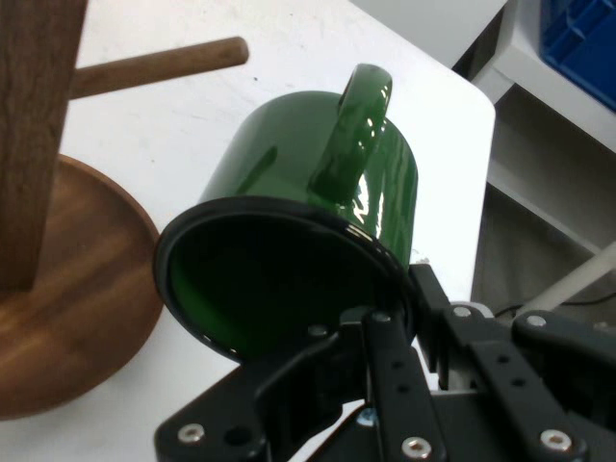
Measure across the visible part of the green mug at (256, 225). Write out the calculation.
Physical span ≈ 9.7 cm
Edges: (156, 255), (416, 179)
Span in pixels = √((416 − 156)² + (255 − 179)²) = 271 px
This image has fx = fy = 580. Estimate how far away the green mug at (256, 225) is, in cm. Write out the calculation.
Depth = focal length × physical span ÷ span in pixels = 580 × 9.7 ÷ 271 = 20.8 cm
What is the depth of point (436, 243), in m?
0.46
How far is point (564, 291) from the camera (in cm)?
116.4
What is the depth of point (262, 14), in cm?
51.2
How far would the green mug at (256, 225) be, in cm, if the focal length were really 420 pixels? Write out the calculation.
Depth = focal length × physical span ÷ span in pixels = 420 × 9.7 ÷ 271 = 15.0 cm
